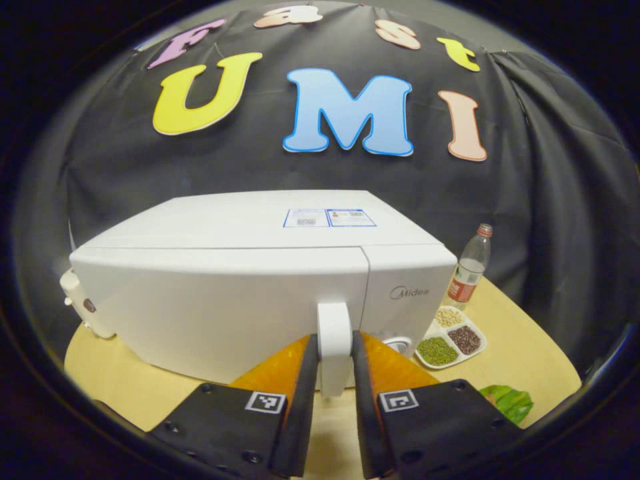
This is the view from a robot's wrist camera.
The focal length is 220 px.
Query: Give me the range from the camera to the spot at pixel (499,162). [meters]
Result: The spot at pixel (499,162) lies at roughly 0.507 meters from the camera.
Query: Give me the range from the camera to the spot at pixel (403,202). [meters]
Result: The spot at pixel (403,202) lies at roughly 0.559 meters from the camera.
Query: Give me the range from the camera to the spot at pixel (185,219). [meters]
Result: The spot at pixel (185,219) lies at roughly 0.209 meters from the camera.
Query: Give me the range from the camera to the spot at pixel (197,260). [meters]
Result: The spot at pixel (197,260) lies at roughly 0.129 meters from the camera.
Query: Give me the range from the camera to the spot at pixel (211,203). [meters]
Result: The spot at pixel (211,203) lies at roughly 0.276 meters from the camera.
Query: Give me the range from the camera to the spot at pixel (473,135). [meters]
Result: The spot at pixel (473,135) lies at roughly 0.484 meters from the camera.
